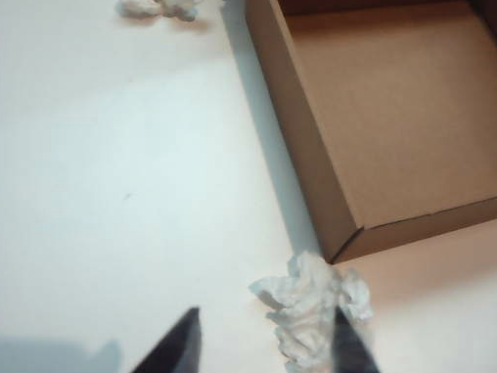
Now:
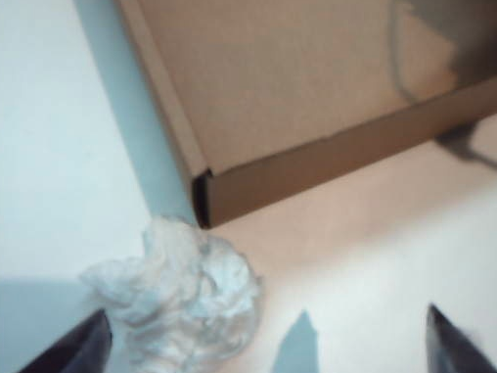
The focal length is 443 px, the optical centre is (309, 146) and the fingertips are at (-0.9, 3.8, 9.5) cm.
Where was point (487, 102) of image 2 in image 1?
out of view
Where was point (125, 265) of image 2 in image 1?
[283, 281]
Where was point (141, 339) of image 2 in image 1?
[294, 330]
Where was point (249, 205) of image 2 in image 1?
[362, 252]
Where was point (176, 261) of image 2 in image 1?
[318, 282]
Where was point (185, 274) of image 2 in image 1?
[325, 291]
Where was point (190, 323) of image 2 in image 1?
[327, 323]
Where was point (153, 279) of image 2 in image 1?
[304, 292]
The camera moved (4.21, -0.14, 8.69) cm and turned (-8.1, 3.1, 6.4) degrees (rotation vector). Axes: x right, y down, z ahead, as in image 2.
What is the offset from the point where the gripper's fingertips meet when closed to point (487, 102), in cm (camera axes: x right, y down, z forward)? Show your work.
In image 1: out of view, so can't triangulate
Depth by eye ≈ 18.2 cm
Right of the camera = (x − centre x) × depth / focal length = (487 − 309) × 18.2 / 443 = 7.3 cm
Down from the camera = (y − centre y) × depth / focal length = (102 − 146) × 18.2 / 443 = -1.8 cm
From the fingertips = (right, down, depth) − fingertips = (7.3, -1.8, 18.2) − (-0.9, 3.8, 9.5) = (8.2, -5.6, 8.7) cm
Between the fingers? no
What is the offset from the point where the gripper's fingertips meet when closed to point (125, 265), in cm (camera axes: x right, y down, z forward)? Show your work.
In image 1: (283, 281)
Lens distortion: small
Without the rotation = (283, 281) rotated by (8.1, -3.1, -6.4) degrees = (271, 219)
Disparity in x = 271 − 125 = 146 px
Pixels from centre = 271 − 309 = -38 px
Depth = (focal length × move right − pixels from centre × move ahead) / disparity = (443 × 4.21 − (-38) × 8.69) / 146 = (1865.03 − (-330.22)) / 146 = 2195.25 / 146 = 15.0 cm
Right of the camera = (x − centre x) × depth / focal length = (125 − 309) × 15.0 / 443 = -6.2 cm
Down from the camera = (y − centre y) × depth / focal length = (265 − 146) × 15.0 / 443 = 4.0 cm
From the fingertips = (right, down, depth) − fingertips = (-6.2, 4.0, 15.0) − (-0.9, 3.8, 9.5) = (-5.3, 0.2, 5.5) cm
Between the fingers? no
